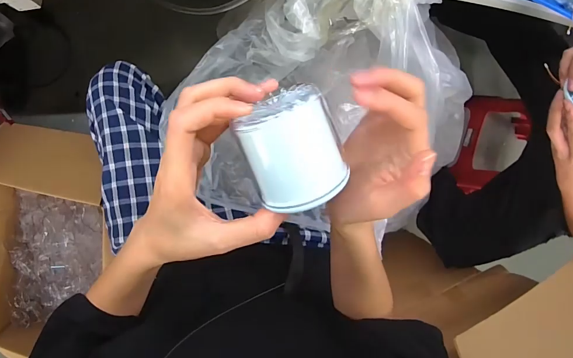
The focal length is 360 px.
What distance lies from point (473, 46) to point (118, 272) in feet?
4.730

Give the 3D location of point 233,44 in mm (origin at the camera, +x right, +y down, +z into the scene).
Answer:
(-70, -181, 458)

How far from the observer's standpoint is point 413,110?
198 mm

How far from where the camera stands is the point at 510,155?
51.25 inches

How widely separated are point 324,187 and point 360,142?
0.081 metres

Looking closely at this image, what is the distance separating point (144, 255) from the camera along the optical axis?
249mm

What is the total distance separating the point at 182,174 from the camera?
197mm

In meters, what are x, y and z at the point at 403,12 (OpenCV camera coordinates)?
(0.150, -0.198, 0.394)

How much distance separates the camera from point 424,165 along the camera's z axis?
0.193 meters

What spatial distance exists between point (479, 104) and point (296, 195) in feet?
3.985

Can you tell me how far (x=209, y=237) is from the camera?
0.222 m

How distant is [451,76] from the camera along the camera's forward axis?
48.9cm

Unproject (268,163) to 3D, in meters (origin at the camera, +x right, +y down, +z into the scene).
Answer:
(-0.010, -0.009, 0.200)

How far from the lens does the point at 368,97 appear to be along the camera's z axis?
0.192m

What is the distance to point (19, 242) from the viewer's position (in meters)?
0.821
